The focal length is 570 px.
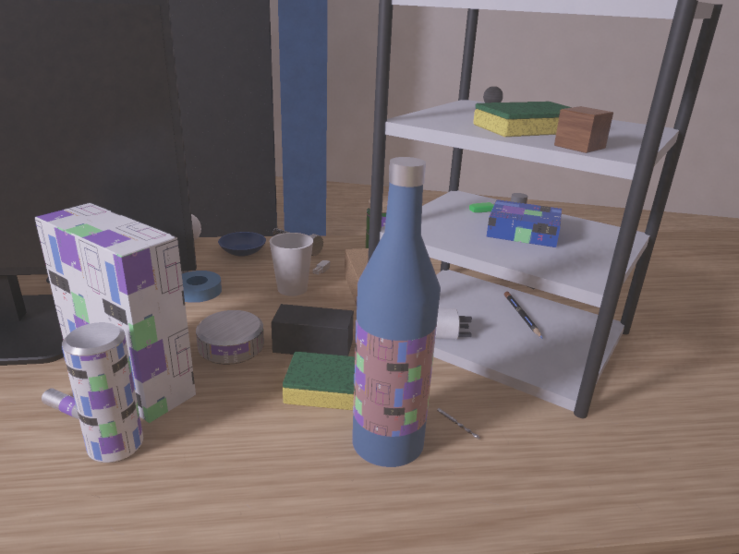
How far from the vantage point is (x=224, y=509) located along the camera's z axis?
0.515 m

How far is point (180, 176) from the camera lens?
70.1 cm

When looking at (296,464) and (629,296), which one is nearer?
(296,464)

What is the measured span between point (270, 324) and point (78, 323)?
25.3cm

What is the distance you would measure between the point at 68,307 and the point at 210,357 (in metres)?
0.170

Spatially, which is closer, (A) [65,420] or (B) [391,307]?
(B) [391,307]

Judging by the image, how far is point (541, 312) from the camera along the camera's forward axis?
2.747 feet

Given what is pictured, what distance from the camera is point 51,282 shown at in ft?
2.082

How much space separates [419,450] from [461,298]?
0.331 metres

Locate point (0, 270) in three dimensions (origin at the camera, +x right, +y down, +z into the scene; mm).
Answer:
(-469, -9, 721)

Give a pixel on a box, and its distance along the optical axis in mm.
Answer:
(312, 330), 718 mm

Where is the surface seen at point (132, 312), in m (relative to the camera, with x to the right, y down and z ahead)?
(-0.231, 0.035, 0.552)

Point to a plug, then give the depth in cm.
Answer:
(481, 207), 80.1 cm

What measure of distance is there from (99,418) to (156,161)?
31.6cm

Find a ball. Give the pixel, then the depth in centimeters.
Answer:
(493,94), 77.1 centimeters

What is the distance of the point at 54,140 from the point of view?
2.171ft

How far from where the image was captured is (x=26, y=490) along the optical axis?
1.722 ft

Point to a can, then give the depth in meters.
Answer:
(103,391), 0.519 meters

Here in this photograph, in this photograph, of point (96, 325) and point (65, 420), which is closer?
point (96, 325)

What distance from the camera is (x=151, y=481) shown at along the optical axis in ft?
1.773

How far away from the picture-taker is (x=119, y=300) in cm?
55.5
